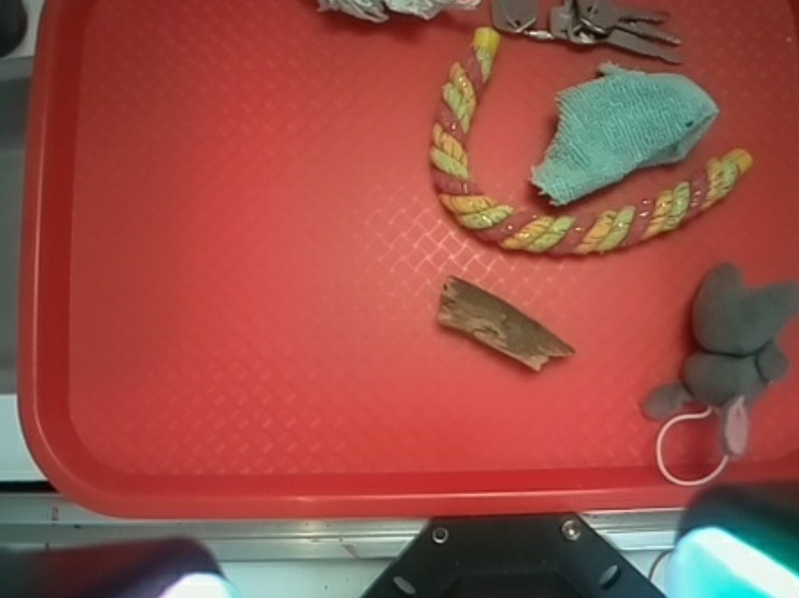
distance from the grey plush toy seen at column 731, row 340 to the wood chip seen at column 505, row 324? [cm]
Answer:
10 cm
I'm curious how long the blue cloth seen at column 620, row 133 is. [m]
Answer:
0.07 m
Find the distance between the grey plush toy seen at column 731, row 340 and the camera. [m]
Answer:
0.26 m
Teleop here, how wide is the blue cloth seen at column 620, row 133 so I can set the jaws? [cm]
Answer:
5 cm
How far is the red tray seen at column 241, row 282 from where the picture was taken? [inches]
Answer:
11 in
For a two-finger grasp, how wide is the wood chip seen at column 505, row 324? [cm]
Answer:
2 cm
